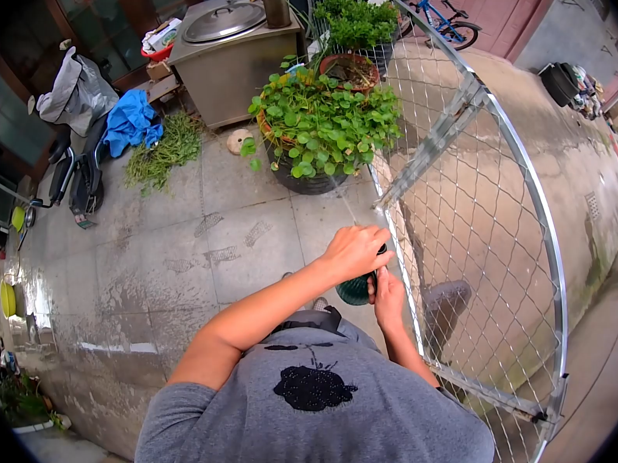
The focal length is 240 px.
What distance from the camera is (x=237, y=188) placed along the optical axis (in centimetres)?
154.5

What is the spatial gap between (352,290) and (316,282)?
191mm

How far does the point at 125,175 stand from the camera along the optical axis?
1.586m

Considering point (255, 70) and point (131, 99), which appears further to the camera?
point (131, 99)

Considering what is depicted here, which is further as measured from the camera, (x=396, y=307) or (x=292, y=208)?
(x=292, y=208)

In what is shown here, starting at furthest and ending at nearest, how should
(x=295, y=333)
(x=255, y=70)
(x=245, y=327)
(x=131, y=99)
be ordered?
(x=131, y=99) > (x=255, y=70) > (x=295, y=333) > (x=245, y=327)

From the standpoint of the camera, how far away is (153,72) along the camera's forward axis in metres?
1.435

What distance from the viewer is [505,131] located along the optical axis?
404 millimetres

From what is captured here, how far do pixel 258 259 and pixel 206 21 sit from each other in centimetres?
157.9

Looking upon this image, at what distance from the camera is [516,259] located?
1.614 meters

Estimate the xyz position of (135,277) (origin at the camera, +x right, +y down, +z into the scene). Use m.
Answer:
(-1.323, 0.373, 1.444)

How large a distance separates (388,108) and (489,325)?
2.987 feet

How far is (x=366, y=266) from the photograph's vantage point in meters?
0.377

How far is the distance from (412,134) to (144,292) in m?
2.485

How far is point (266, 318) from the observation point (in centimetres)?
34.5

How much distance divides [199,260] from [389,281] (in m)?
1.358

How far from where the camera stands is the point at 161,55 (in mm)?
1317

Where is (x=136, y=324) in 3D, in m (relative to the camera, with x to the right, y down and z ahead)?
(-1.295, 0.718, 1.353)

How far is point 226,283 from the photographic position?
144.2 centimetres

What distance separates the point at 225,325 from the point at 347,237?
0.241m

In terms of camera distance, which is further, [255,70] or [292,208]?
[292,208]

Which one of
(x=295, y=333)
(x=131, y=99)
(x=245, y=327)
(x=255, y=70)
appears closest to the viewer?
(x=245, y=327)

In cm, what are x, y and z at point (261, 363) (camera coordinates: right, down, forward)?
(-6.1, 17.1, 26.9)
